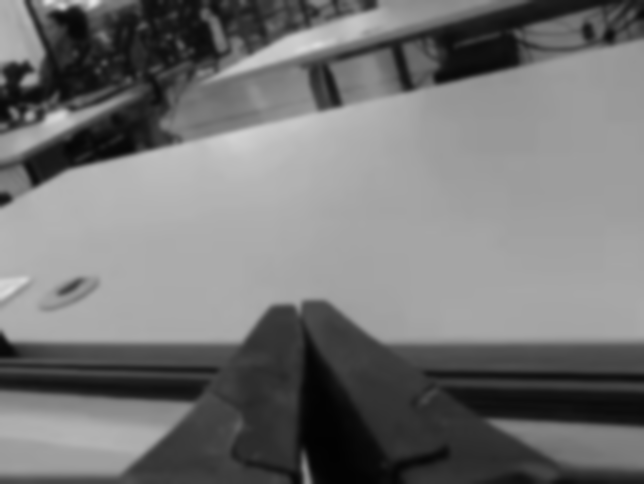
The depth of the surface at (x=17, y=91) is three hundred forty-three centimetres.
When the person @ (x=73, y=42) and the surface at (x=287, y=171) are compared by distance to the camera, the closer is the surface at (x=287, y=171).
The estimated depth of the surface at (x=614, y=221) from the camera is fifty-three centimetres.
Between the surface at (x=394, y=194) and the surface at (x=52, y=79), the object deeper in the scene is the surface at (x=52, y=79).
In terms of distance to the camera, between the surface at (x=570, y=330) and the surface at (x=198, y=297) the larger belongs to the surface at (x=198, y=297).
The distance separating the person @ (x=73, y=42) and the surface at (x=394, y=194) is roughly three hundred twenty-five centimetres.
